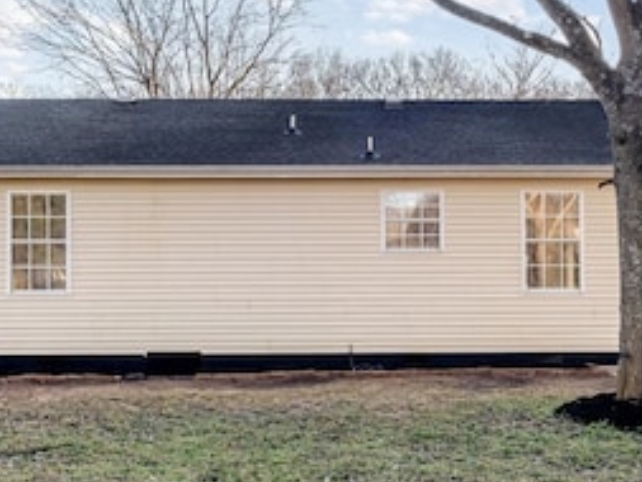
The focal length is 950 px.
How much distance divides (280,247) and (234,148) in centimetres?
142

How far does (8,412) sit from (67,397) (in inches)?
38.5

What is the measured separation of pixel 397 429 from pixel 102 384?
15.6 ft

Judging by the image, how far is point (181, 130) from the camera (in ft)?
42.9

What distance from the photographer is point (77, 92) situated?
24385 millimetres

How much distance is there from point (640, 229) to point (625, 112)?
3.21 ft

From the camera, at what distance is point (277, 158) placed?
11944 millimetres

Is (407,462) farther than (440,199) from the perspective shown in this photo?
No

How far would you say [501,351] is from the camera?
38.6 feet

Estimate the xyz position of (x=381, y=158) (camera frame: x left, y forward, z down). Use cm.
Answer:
(-77, 1172, -103)

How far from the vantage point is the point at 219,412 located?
8870mm

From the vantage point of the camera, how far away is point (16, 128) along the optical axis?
13.2 metres

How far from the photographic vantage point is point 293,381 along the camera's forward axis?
36.2 feet

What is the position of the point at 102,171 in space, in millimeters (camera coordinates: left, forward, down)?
(2584, 11875, -868)

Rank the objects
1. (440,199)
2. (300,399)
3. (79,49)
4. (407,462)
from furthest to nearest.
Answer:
(79,49) > (440,199) > (300,399) > (407,462)

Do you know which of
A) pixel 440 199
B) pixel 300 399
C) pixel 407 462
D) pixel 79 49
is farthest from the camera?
pixel 79 49

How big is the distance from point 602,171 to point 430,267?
8.01 ft

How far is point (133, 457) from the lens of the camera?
23.0 feet

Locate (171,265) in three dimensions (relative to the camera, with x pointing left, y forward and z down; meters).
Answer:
(1.80, 12.13, 0.27)

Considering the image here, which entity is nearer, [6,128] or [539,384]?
[539,384]

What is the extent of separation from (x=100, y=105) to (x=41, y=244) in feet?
9.34

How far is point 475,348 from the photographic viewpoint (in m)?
11.8

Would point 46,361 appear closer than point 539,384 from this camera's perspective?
No
